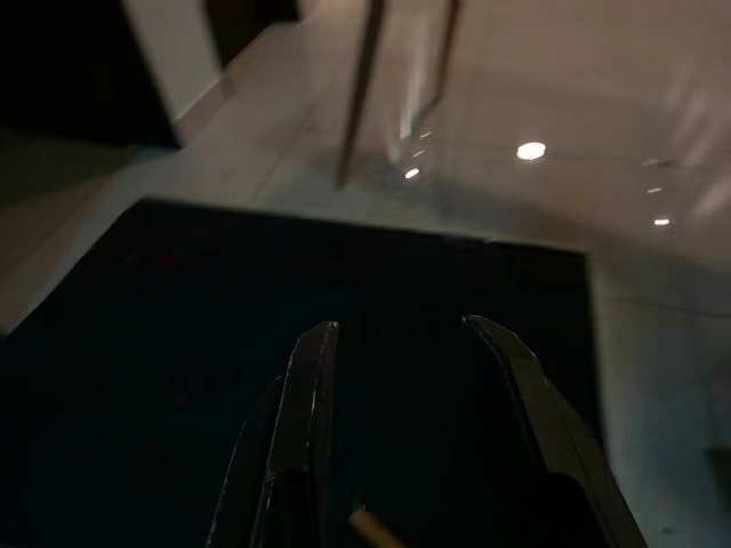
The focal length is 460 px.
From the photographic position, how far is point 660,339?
93.0 cm

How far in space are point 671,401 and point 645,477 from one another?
159 millimetres

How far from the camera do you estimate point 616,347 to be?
0.923m

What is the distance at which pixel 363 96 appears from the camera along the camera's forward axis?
1.078m

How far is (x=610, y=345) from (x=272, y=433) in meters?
1.000

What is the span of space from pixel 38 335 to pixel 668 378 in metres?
1.293

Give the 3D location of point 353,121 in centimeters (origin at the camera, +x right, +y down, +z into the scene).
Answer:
(-3.2, -35.7, 112.0)

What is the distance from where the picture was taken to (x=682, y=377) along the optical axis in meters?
0.886

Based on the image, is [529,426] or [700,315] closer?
[529,426]

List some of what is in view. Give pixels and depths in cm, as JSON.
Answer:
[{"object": "wooden stick", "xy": [372, 526], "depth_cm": 73.5}]

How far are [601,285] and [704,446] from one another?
1.146 feet

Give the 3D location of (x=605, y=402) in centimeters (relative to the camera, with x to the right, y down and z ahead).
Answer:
(44.8, 25.1, 86.3)

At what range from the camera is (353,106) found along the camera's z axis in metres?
1.093

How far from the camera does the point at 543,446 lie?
7.0 cm

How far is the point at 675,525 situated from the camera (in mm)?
751

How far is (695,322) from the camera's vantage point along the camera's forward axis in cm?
94.9
